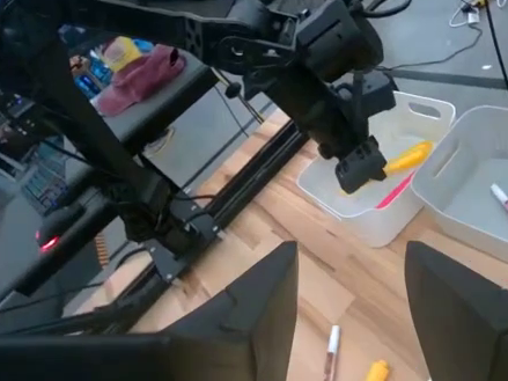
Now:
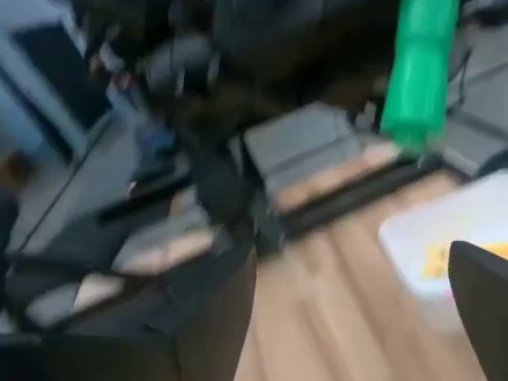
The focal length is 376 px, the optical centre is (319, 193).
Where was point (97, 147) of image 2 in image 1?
out of view
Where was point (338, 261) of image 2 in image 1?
[274, 224]
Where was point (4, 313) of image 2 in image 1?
out of view
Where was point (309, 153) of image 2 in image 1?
[217, 152]
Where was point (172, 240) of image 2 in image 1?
[111, 275]
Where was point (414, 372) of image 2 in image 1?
[366, 279]
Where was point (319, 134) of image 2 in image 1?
[220, 131]
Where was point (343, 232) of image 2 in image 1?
[268, 199]
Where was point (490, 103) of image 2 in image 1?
hidden
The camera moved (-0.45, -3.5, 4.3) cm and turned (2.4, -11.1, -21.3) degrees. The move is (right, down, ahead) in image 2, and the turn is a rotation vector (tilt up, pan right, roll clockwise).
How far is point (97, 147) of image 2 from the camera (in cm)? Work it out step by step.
Match in image 1: out of view, so can't triangulate
Depth by eye ~ 464.9 cm
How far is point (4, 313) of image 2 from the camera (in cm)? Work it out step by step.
Match in image 1: out of view, so can't triangulate
Depth by eye ~ 55.0 cm
